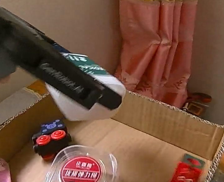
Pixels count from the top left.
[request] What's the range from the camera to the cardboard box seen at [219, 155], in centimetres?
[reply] 22.4 cm
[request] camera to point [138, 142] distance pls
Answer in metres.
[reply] 0.334 m
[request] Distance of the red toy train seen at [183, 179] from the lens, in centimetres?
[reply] 23.0 cm
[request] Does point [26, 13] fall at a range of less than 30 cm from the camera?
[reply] No
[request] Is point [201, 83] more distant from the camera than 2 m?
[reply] No
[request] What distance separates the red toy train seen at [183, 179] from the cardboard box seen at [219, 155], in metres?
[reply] 0.048 m
